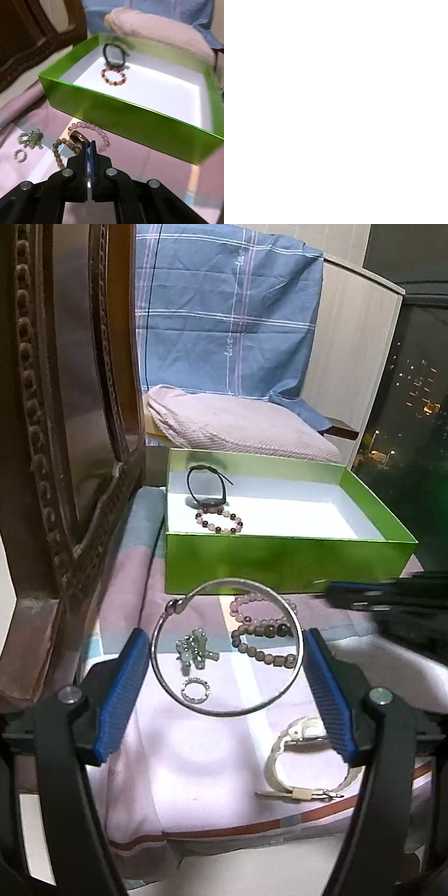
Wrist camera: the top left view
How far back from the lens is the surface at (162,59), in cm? It's roughly 28.8 centimeters from the lens.
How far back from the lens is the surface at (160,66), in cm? It's roughly 29.9 centimeters from the lens.
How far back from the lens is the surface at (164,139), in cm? It's roughly 16.4 centimeters from the lens.
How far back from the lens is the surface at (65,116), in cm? It's roughly 22.3 centimeters from the lens.
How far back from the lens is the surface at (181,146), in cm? It's roughly 15.8 centimeters from the lens.
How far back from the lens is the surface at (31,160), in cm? It's roughly 16.6 centimeters from the lens.
